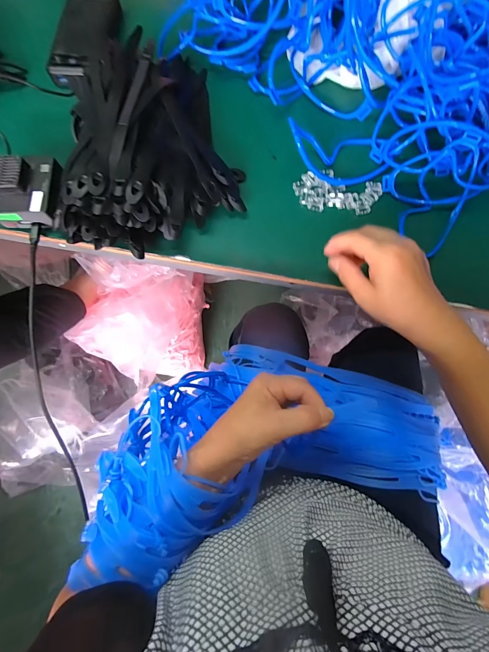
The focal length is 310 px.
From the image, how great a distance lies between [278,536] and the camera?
0.296 meters

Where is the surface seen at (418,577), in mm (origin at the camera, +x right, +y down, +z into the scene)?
(143, 208, 258)

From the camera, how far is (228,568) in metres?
0.264

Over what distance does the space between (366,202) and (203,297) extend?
616 millimetres

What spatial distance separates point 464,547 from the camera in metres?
0.700

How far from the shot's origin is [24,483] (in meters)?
0.898

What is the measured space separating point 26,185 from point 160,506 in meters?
0.374

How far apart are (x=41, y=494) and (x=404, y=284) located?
1.156 m

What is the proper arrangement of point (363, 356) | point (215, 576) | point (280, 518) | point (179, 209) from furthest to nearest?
point (363, 356) > point (179, 209) > point (280, 518) > point (215, 576)

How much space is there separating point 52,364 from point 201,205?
0.796 m

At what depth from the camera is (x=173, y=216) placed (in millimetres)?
349

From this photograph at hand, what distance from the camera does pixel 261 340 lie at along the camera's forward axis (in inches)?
21.81

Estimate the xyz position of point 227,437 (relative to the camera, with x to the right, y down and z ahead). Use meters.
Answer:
(-0.015, 0.097, 0.272)

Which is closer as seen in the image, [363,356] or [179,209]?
[179,209]

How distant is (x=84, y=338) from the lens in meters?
0.825

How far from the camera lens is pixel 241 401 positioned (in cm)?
28.5

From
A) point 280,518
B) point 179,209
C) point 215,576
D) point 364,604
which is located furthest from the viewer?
point 179,209

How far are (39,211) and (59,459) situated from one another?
85.2cm

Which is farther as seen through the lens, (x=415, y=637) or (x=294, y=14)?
(x=294, y=14)

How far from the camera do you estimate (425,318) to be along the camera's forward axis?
0.272 meters

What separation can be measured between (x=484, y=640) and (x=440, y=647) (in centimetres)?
3.6

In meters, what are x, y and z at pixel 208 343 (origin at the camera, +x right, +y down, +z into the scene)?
(-0.129, 0.063, 1.113)

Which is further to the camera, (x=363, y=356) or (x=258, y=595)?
(x=363, y=356)
